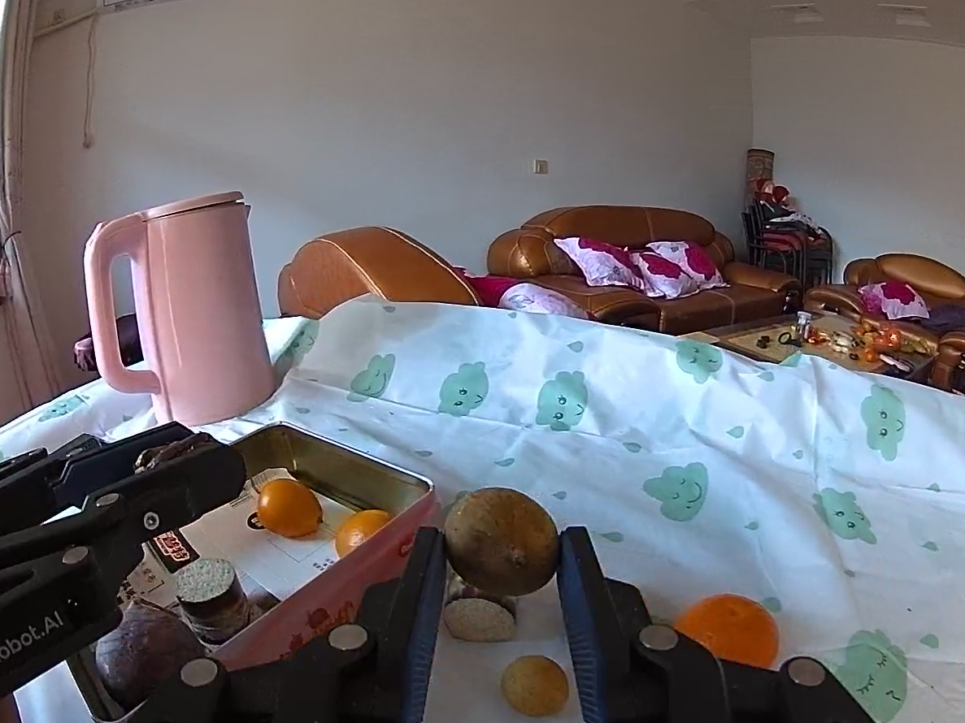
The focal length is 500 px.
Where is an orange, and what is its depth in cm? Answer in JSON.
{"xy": [728, 625], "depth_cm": 17.6}
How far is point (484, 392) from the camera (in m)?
0.450
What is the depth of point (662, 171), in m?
3.290
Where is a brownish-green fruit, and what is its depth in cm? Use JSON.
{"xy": [502, 541], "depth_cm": 11.1}
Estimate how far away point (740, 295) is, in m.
2.823
